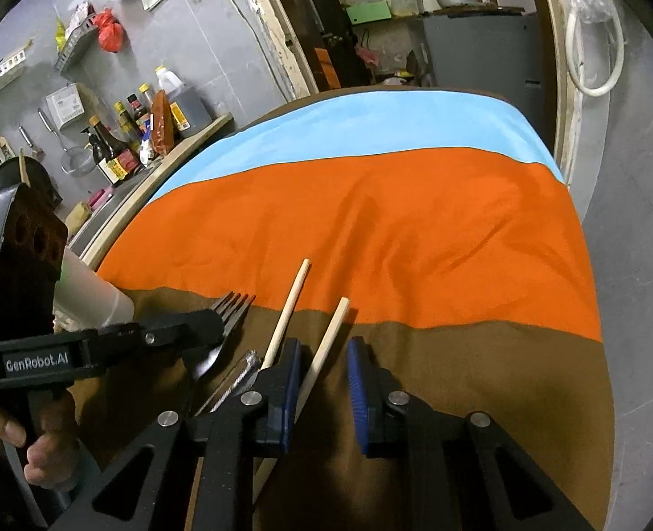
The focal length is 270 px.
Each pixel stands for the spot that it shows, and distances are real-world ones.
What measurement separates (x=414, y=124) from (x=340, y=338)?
0.22 metres

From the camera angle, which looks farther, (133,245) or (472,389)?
(133,245)

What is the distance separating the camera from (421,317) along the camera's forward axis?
0.401 feet

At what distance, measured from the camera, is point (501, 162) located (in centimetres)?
17.2

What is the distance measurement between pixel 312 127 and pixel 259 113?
505 millimetres

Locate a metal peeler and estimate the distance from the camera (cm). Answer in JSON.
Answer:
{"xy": [236, 376], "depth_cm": 11.8}

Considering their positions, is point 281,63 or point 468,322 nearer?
point 468,322

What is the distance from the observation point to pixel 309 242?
6.84 inches

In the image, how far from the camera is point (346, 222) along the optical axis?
0.17 m

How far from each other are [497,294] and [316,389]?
9.7cm

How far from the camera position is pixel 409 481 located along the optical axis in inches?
1.76

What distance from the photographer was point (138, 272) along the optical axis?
0.773ft

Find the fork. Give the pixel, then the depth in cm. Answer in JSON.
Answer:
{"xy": [230, 314], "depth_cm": 15.1}

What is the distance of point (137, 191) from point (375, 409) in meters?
0.66

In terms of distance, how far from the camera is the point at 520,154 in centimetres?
17.9

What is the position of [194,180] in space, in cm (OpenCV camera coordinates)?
(-16.9, -11.1, 31.2)

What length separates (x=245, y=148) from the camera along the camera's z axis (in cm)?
31.6

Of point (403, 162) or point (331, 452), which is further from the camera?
point (403, 162)

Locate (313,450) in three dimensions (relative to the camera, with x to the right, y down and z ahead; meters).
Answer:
(-0.005, 0.074, 0.092)
